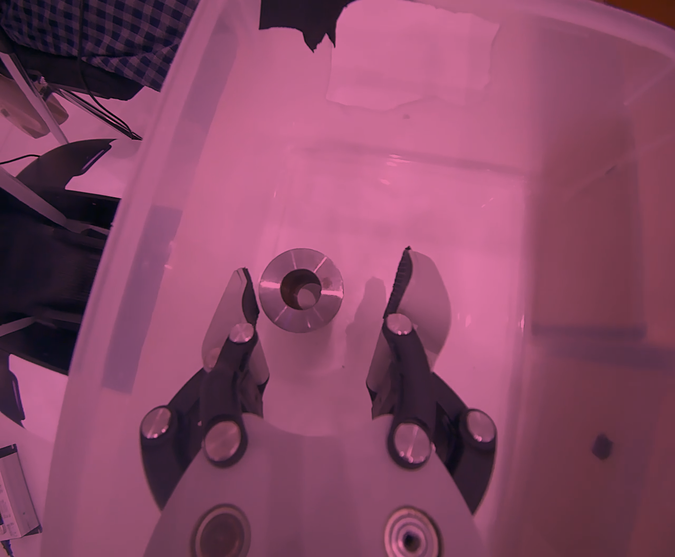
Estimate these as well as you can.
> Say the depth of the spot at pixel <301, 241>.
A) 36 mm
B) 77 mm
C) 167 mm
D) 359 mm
C
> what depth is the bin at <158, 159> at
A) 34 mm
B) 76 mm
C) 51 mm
B
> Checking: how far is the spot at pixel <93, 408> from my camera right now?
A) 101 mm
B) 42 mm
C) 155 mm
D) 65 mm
D
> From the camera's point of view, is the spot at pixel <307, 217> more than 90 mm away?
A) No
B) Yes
B
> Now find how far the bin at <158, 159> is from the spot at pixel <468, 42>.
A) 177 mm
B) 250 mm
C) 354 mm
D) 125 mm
D
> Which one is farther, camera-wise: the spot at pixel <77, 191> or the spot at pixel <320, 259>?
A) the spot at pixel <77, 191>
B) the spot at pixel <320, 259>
A
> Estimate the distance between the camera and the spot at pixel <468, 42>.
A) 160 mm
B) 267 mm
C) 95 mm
C
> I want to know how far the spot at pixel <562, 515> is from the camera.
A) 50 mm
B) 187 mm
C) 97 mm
C
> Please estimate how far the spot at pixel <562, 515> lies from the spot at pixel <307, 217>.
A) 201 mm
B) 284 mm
A
